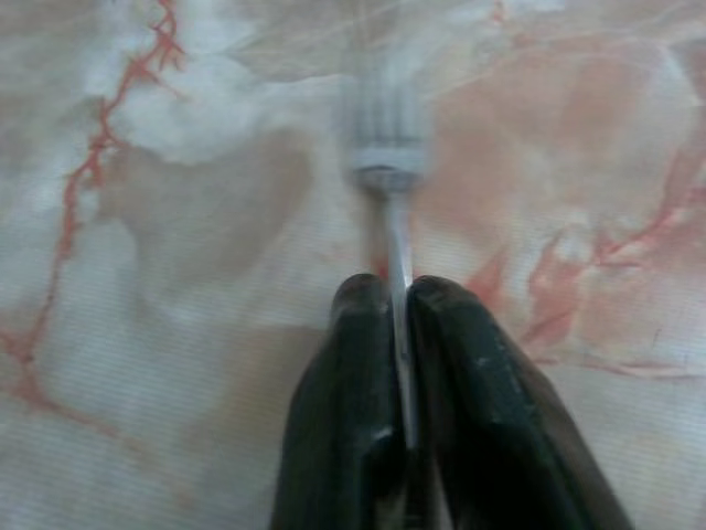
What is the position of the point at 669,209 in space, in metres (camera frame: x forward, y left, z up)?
(0.128, -0.092, 0.013)

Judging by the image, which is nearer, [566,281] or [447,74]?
[566,281]

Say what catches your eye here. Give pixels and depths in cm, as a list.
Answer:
- silver fork (388,166): 14.1 cm

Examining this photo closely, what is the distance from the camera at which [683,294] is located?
0.11 metres

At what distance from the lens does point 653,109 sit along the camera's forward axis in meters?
0.15

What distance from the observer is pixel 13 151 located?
0.15 metres

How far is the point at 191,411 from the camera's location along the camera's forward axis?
101 mm

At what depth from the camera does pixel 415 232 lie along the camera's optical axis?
12.6cm

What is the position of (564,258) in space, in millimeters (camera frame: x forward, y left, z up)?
(120, -57, -1)

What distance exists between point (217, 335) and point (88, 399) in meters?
0.03

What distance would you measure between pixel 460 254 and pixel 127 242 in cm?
9.6

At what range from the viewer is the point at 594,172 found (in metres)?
0.14

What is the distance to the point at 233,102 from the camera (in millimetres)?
165

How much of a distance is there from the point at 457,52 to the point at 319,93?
6.0 centimetres

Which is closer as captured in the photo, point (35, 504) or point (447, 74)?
point (35, 504)

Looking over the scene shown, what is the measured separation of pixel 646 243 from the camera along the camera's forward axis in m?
0.12

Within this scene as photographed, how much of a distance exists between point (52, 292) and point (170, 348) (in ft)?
0.13

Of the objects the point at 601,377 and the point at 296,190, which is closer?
the point at 601,377
